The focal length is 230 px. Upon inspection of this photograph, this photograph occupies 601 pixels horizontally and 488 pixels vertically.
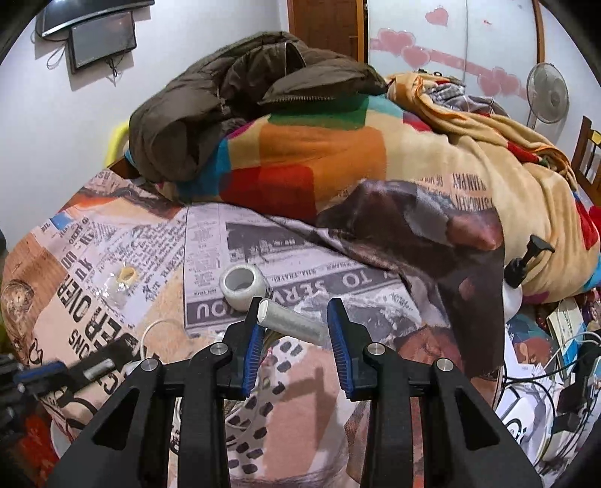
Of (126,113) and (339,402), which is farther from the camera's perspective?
(126,113)

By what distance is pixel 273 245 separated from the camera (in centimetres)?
24.5

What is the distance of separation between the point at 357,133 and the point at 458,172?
155 mm

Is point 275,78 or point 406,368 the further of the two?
point 275,78

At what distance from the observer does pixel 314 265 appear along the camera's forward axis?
0.733 ft

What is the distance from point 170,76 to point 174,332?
1.60 meters

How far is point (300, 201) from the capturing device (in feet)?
1.01

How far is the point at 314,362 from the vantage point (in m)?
0.16

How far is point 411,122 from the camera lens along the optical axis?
319mm

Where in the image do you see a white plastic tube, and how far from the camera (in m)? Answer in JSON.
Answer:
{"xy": [291, 321], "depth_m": 0.105}

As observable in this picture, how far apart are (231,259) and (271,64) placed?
1.124 feet

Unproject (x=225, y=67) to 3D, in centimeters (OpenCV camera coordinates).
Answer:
(-12.4, -32.9, 31.1)

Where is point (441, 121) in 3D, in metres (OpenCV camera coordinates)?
(0.283, -0.243, 0.326)

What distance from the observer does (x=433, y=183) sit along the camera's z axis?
24.3cm

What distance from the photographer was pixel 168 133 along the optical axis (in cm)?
24.9

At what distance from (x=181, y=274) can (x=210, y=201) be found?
19.5cm

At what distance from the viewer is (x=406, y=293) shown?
197mm

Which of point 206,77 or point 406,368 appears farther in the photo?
point 206,77
